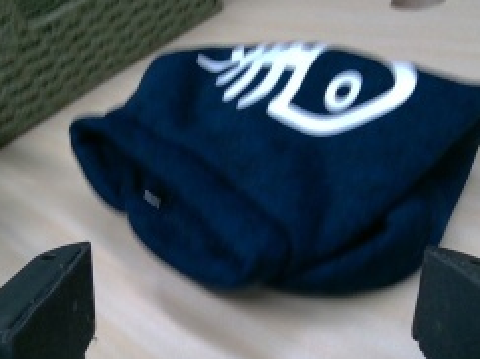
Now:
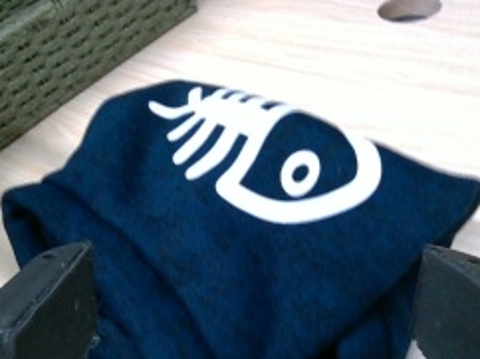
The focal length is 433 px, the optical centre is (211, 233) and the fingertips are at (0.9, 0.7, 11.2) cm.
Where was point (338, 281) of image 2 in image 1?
[385, 163]
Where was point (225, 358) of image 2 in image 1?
[288, 225]
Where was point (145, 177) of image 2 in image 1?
[200, 109]
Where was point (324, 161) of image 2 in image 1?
[365, 76]
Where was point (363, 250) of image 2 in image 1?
[405, 138]
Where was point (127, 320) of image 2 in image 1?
[196, 206]
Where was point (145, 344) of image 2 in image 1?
[214, 221]
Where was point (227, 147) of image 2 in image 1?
[273, 82]
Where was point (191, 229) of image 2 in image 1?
[247, 139]
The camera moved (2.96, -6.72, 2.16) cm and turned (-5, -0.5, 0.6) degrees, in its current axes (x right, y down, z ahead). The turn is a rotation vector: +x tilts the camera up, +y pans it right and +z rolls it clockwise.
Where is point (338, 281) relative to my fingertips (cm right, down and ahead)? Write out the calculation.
Same point in image 1: (385, 163)
Lens distortion: small
Without the rotation = (385, 163) rotated by (5, 0.5, -0.6) degrees = (392, 121)
Shift in y = 121 - 281 = -160 px
Pixels from centre = 121 - 233 = -112 px
Depth = (focal length × move down - pixels from centre × move ahead) / shift = (433 × (-6.72) - (-112) × 2.16) / (-160) = (-2909.76 - (-241.92)) / (-160) = -2667.84 / (-160) = 16.7 cm
Right of the camera = (x - centre x) × depth / focal length = (338 - 211) × 16.7 / 433 = 4.9 cm
Down from the camera = (y - centre y) × depth / focal length = (281 - 233) × 16.7 / 433 = 1.9 cm
From the fingertips = (right, down, depth) - fingertips = (4.9, 1.9, 16.7) - (0.9, 0.7, 11.2) = (4.0, 1.2, 5.5) cm
Would closing now pinch that exact spot? no
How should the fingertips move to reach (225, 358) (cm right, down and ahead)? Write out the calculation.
Same point in image 1: (288, 225)
Lens distortion: small
Without the rotation = (288, 225) rotated by (5, 0.5, -0.6) degrees = (292, 186)
Shift in y = 186 - 358 = -172 px
Pixels from centre = 186 - 233 = -47 px
Depth = (focal length × move down - pixels from centre × move ahead) / shift = (433 × (-6.72) - (-47) × 2.16) / (-172) = (-2909.76 - (-101.52)) / (-172) = -2808.24 / (-172) = 16.3 cm
Right of the camera = (x - centre x) × depth / focal length = (225 - 211) × 16.3 / 433 = 0.5 cm
Down from the camera = (y - centre y) × depth / focal length = (358 - 233) × 16.3 / 433 = 4.7 cm
From the fingertips = (right, down, depth) - fingertips = (0.5, 4.7, 16.3) - (0.9, 0.7, 11.2) = (-0.4, 4.0, 5.1) cm
Would closing now pinch that exact spot? no
